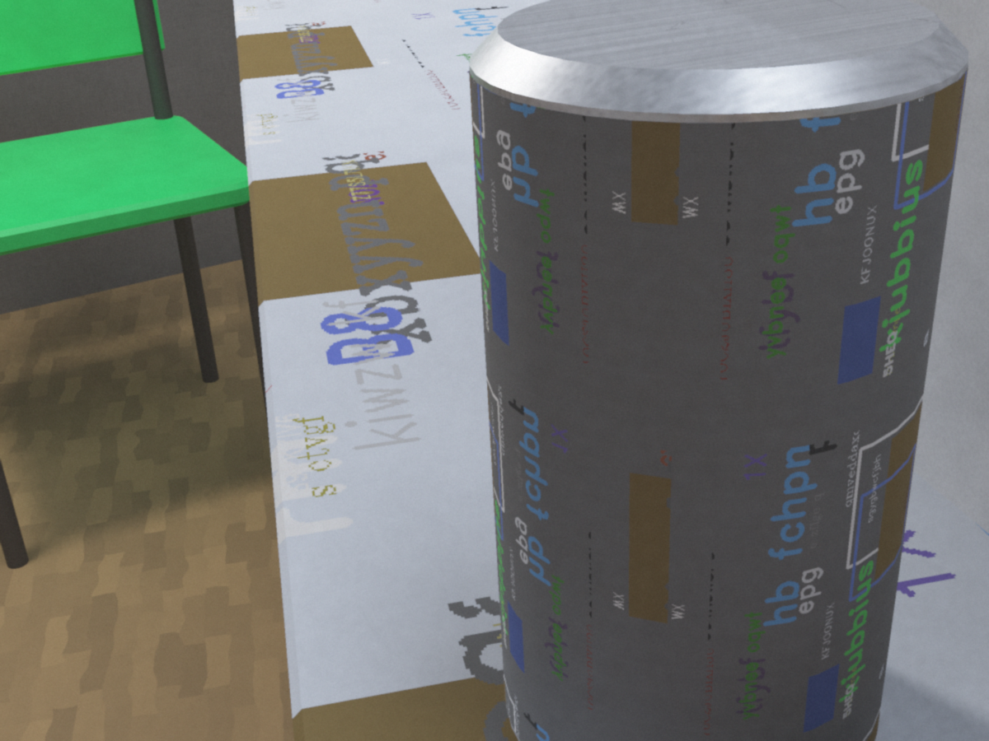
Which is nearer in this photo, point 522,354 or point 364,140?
point 522,354

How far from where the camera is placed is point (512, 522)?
17.9cm

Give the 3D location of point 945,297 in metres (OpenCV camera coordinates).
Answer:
(0.098, -0.016, 0.256)

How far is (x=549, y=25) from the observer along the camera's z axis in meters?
0.160

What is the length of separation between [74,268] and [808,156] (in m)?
2.405

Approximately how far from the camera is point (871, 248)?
142 millimetres

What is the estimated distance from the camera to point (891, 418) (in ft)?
0.520

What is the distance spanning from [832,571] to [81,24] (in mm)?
1761

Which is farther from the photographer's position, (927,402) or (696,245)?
(927,402)

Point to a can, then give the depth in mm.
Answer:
(707,353), 145 mm

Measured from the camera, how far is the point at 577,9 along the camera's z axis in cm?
16.9

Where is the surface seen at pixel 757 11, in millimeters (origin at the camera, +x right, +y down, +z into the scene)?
(36, -49, 161)

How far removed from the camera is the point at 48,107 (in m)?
2.223

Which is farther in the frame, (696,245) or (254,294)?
(254,294)

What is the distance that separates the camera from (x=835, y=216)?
0.138 meters

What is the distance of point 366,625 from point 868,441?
11.9 centimetres

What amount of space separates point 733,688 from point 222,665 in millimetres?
1291

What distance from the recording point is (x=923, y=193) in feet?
0.474
